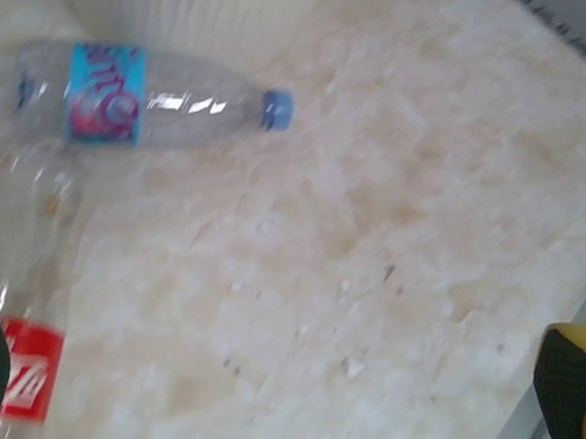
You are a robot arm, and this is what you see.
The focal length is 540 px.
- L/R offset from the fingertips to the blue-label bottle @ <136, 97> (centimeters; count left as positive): 8.9
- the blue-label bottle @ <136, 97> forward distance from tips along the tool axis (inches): 10.3
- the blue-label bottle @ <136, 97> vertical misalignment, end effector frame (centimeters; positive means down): 5.2
